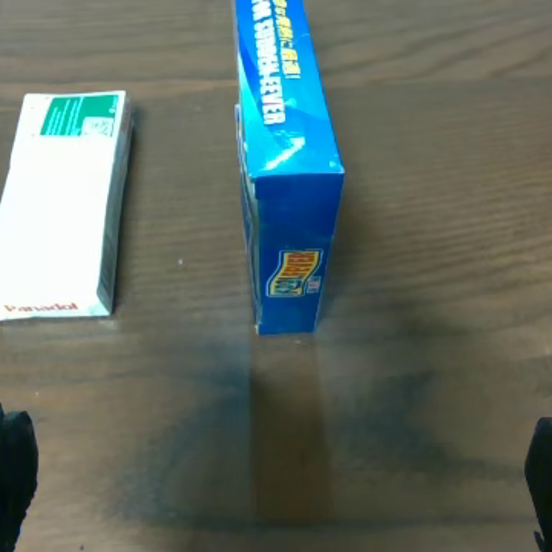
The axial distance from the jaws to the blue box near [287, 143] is 62 mm.
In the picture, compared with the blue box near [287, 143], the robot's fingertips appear lower.
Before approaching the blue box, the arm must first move 2 mm to the right and 48 mm up.
